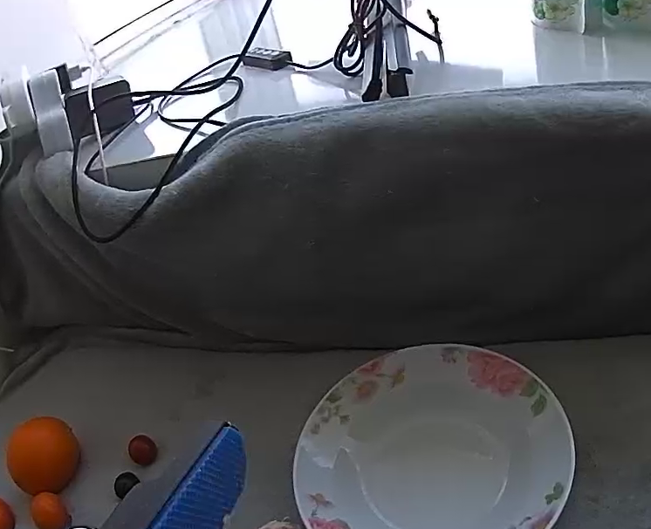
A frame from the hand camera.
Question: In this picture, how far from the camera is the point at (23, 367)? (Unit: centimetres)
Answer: Around 54.3 centimetres.

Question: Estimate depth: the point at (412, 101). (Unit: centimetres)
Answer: Its depth is about 31.6 centimetres.

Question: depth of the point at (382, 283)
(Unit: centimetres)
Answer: 38.6 centimetres from the camera.

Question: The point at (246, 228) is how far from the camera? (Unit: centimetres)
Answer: It's roughly 36.6 centimetres from the lens.

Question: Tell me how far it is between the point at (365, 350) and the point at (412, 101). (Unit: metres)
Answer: That's roughly 0.211 metres.

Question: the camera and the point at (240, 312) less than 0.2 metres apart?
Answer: no

